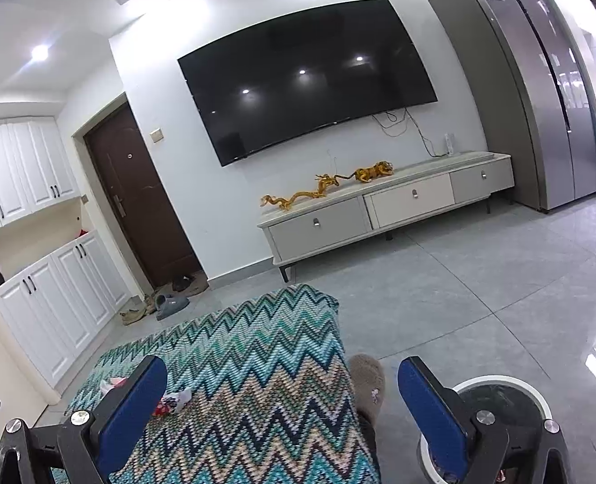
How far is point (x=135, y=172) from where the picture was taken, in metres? Roughly 2.401 metres.
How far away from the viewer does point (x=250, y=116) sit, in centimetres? Roughly 164.9 centimetres.
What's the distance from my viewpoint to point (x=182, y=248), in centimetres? Roughly 262.8 centimetres.
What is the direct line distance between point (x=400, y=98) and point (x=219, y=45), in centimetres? Roughly 124.9 centimetres.
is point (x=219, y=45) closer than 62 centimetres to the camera Nope.
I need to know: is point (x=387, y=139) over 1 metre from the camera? Yep.
